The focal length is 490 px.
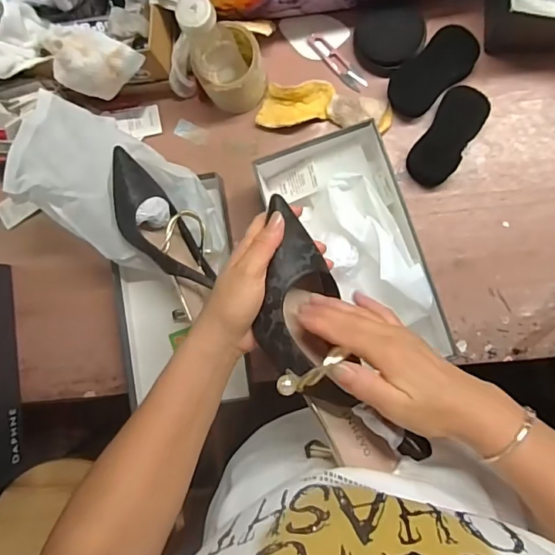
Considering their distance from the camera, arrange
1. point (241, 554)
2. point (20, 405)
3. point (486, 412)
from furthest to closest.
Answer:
1. point (20, 405)
2. point (486, 412)
3. point (241, 554)

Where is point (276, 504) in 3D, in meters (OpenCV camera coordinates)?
(-0.001, 0.149, 0.324)

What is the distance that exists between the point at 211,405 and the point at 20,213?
48.4 cm

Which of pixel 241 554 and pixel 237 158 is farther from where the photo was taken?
pixel 237 158

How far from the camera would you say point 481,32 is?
0.641 m

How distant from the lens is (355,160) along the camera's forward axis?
24.11 inches

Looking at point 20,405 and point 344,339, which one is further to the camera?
point 20,405

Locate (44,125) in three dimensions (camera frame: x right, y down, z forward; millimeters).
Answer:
(-265, -173, 554)

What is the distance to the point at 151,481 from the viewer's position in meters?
0.378

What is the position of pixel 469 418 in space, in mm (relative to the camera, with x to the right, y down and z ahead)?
(139, 102, 351)

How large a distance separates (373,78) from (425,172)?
0.146m

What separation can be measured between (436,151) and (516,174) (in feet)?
0.365

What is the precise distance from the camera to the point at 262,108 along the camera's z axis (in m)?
0.670

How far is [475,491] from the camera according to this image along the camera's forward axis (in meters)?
0.401

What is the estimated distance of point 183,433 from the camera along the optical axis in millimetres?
393

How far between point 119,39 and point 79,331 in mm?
398

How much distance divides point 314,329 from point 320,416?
0.229ft

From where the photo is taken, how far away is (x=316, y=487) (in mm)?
327

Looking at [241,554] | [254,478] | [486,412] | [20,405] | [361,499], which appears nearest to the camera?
[241,554]

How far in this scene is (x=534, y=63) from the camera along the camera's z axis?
0.638 metres

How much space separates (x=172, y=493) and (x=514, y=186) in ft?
1.797

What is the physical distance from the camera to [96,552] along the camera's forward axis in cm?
35.0
